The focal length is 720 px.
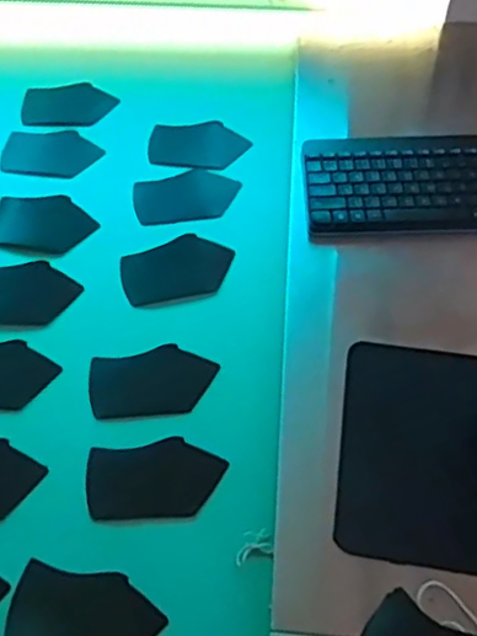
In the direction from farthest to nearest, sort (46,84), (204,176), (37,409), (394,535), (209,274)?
(46,84) > (204,176) > (209,274) > (37,409) > (394,535)

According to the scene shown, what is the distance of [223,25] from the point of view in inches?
41.69

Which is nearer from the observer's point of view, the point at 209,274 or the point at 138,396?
the point at 138,396

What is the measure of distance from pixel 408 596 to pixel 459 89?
711 mm

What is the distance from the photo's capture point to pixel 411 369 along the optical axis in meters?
0.72

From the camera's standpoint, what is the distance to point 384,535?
65.2 centimetres

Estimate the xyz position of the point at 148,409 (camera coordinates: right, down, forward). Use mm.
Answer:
(-93, 93, 745)

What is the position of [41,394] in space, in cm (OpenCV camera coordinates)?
(-20.6, 7.9, 75.2)

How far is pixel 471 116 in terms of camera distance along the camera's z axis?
100.6 cm

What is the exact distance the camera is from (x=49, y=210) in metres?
0.87

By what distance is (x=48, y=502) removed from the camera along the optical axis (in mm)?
688

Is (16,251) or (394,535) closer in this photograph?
(394,535)

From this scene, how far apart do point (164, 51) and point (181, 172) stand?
0.24 m

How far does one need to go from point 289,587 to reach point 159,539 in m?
0.13

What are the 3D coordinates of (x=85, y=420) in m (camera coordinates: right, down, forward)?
(-0.156, 0.103, 0.734)

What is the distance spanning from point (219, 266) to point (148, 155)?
0.690 feet

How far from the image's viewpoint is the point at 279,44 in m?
1.02

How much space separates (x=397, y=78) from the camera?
40.65 inches

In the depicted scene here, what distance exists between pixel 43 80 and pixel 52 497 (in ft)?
2.00

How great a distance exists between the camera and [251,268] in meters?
0.82

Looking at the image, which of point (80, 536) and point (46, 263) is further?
point (46, 263)

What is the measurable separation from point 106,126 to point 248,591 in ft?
2.05

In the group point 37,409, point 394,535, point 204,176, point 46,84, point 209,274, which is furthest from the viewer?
point 46,84
